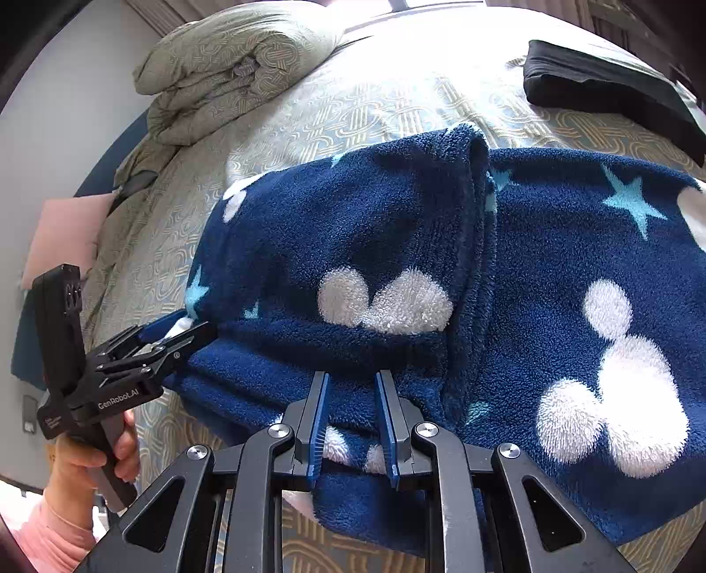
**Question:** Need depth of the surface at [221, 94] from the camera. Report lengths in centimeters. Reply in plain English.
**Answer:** It's about 50 cm away.

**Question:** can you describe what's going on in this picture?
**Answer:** a gripper is reaching toward a fuzzy navy blue piece of fabric with white spots and light blue stars, which is partly folded over on a bed. on the left, a hand is holding another black gripper near the fabric. a rolled-up cover, a pink cushion and a folded black cloth are further back.

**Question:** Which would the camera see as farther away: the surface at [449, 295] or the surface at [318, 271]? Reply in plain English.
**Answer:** I think the surface at [318, 271].

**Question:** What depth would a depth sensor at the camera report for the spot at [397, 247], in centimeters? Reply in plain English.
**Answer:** 12 cm.

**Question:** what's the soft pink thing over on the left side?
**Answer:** it looks like a pink pillow or cushion.

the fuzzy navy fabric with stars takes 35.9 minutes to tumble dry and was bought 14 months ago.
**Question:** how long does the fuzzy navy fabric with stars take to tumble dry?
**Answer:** it takes 35.9 minutes to tumble dry.

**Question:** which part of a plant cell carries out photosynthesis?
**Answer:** the chloroplast

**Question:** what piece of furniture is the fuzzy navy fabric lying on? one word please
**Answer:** bed

